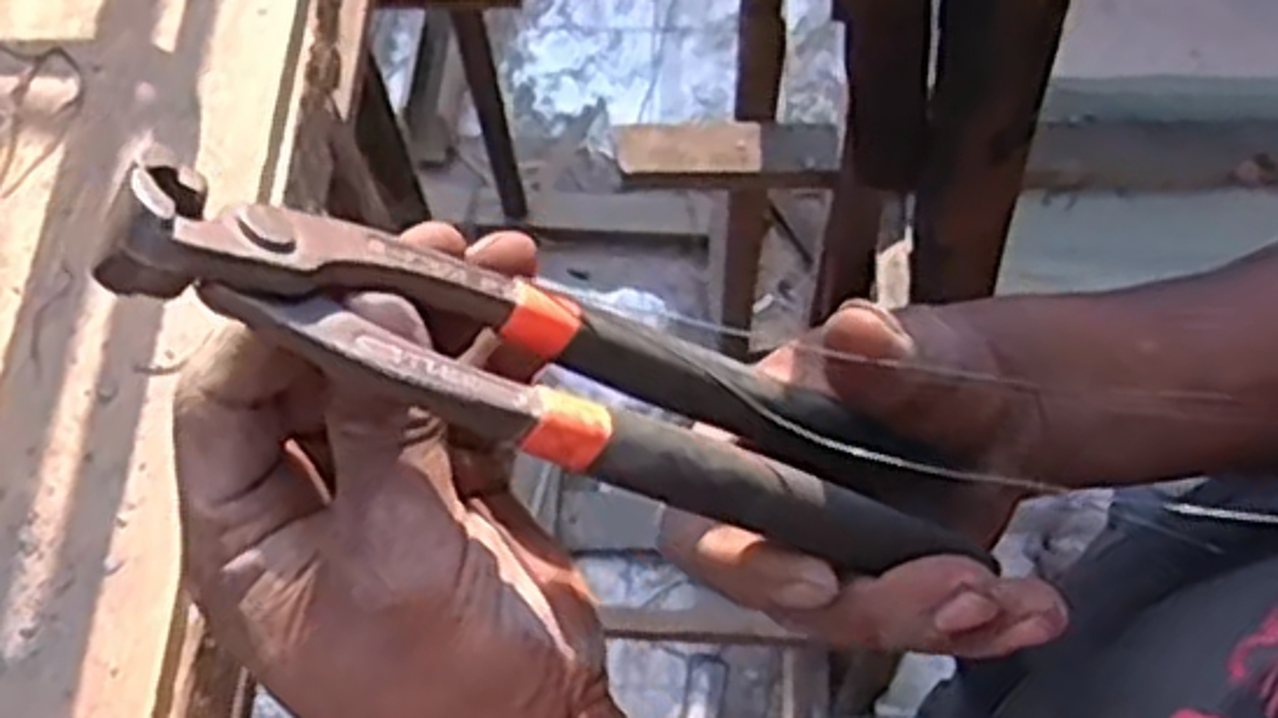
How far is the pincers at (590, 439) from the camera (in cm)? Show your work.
Edge pixels: (106, 237), (996, 563)
Physical size ≈ 20.5 cm
Size in the image = √((996 − 106)² + (563 − 237)²) = 948 px
Focal length ≈ 1360 px
Distance = focal length × physical size / size in the image = 1360 × 20.5 / 948 = 29.4 cm
